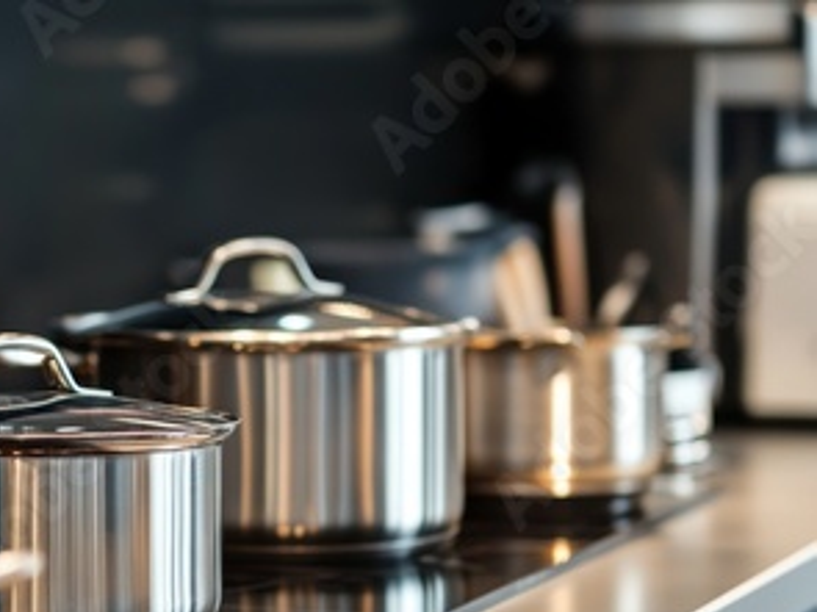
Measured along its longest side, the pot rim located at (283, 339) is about 21 cm.
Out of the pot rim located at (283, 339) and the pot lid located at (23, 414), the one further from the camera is the pot rim.
